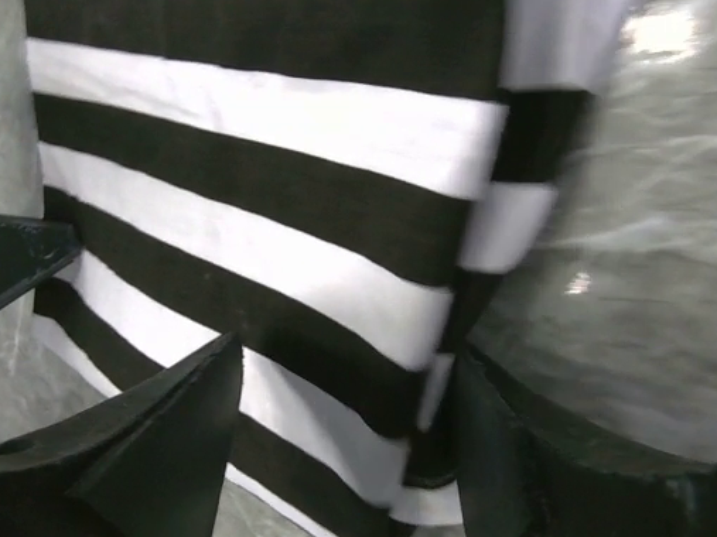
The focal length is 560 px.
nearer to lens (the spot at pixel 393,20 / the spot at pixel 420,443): The spot at pixel 393,20
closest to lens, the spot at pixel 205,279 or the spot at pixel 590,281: The spot at pixel 590,281
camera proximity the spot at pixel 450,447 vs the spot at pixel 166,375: The spot at pixel 166,375
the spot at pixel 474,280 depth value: 12.1 cm
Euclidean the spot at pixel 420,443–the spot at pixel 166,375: 6.2 cm
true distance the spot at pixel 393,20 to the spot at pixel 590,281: 7.0 cm
